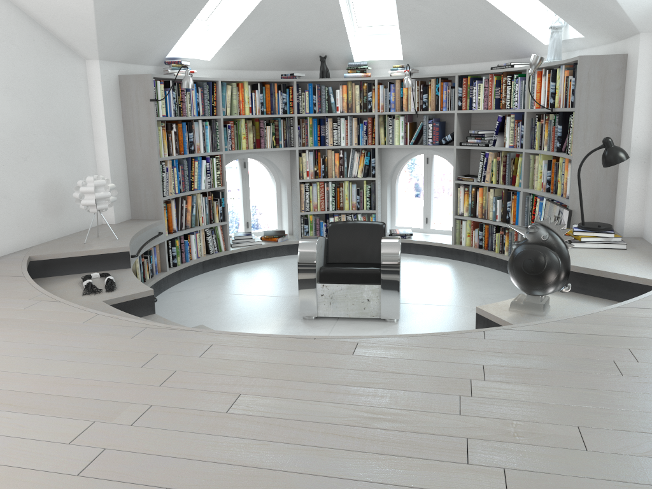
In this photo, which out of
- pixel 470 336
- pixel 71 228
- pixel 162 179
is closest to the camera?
pixel 470 336

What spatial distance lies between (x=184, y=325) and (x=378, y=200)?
3.02m

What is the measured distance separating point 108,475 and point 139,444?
0.15 metres

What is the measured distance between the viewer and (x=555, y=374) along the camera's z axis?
2.10m

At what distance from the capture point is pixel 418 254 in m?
6.66

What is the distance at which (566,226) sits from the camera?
14.9 feet

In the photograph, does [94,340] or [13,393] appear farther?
[94,340]

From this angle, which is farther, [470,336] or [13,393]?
[470,336]

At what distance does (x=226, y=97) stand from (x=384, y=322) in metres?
3.10

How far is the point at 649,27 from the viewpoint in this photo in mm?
3908

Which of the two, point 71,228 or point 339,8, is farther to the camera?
point 339,8

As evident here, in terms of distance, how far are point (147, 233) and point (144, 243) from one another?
0.26 m

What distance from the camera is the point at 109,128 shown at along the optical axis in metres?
5.14

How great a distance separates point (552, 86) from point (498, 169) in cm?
108

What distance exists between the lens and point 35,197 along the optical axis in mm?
4439

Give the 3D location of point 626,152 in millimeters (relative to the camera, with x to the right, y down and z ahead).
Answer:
(2088, -522, 3926)

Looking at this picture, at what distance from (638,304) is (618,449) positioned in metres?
1.41

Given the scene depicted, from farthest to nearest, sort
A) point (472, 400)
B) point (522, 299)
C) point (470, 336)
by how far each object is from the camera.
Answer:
point (522, 299) → point (470, 336) → point (472, 400)

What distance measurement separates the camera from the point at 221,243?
6293 millimetres

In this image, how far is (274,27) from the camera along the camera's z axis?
5.95m

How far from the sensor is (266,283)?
5687 millimetres

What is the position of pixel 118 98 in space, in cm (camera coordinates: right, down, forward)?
(-193, -121, 527)

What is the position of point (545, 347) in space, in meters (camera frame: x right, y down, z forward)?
(0.91, 0.50, 2.34)
